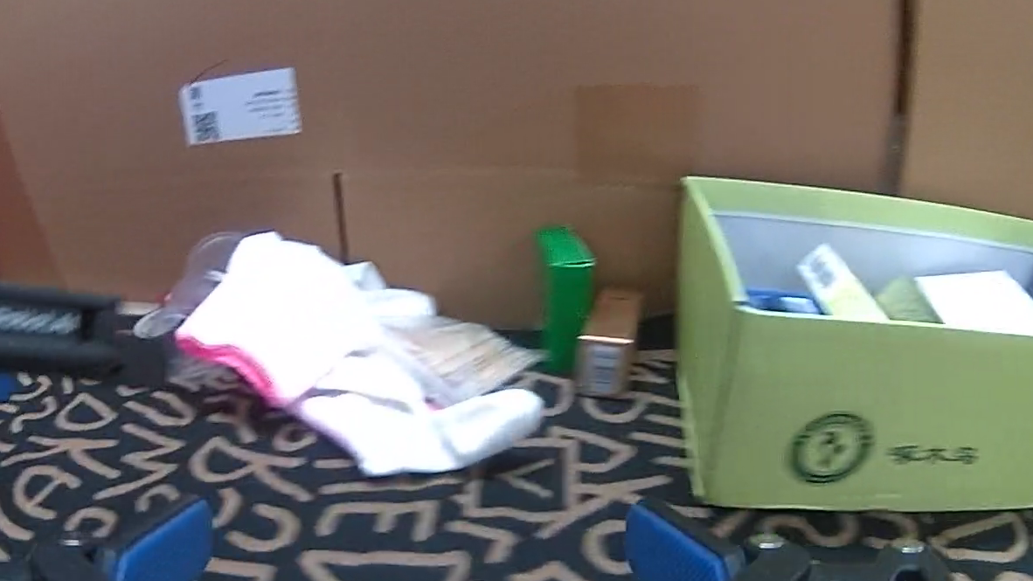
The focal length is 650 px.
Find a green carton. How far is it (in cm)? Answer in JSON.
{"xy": [565, 284], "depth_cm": 33.0}
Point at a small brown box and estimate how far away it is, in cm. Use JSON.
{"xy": [607, 345], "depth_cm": 31.2}
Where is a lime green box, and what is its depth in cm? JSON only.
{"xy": [939, 422], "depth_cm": 19.5}
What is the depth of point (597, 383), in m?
0.322
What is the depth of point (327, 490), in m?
0.273
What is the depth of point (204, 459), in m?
0.296
